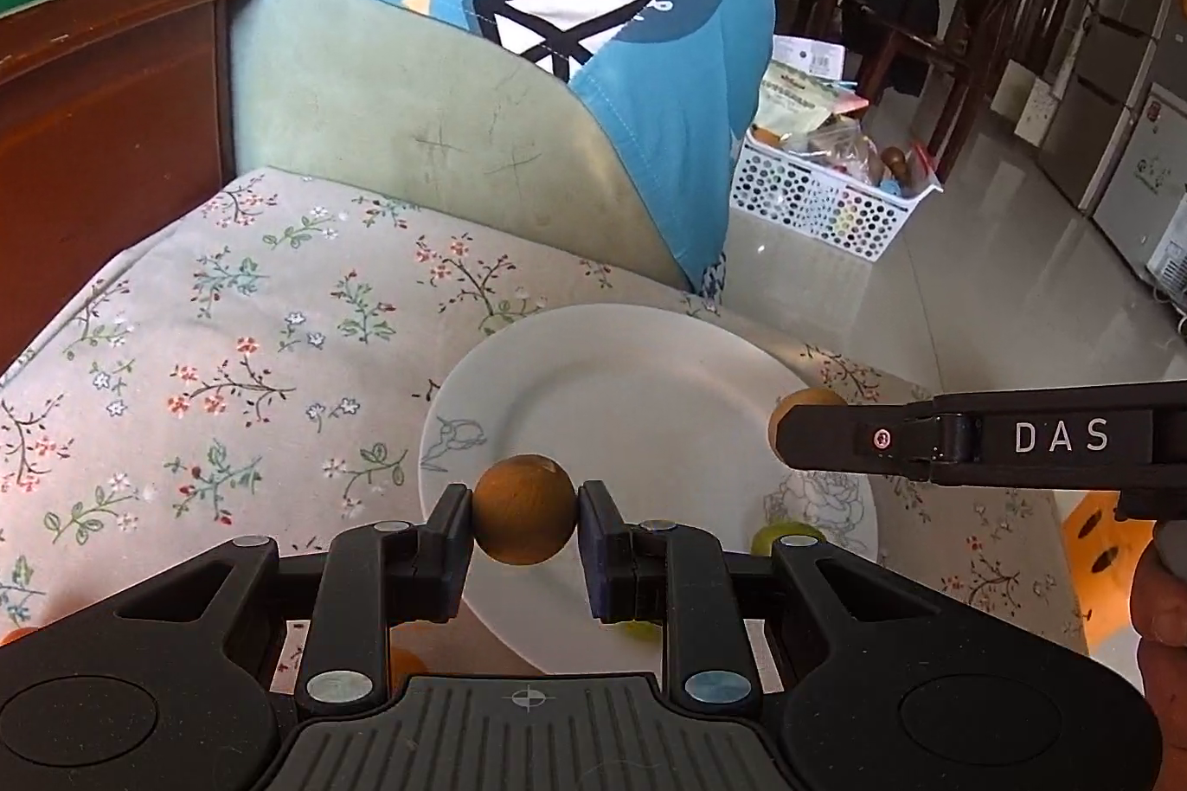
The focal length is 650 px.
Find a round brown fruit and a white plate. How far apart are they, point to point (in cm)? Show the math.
Round brown fruit: at (526, 507), depth ≈ 13.6 cm
White plate: at (643, 386), depth ≈ 30.9 cm
Offset across the image ≈ 5.7 cm
Depth offset = 30.9 - 13.6 = 17.3 cm
Total distance = √(offset across the image² + depth offset²) = √(5.7² + 17.3²) = 18.2 cm
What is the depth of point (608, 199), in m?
0.351
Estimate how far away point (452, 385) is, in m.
0.276
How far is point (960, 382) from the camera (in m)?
0.952
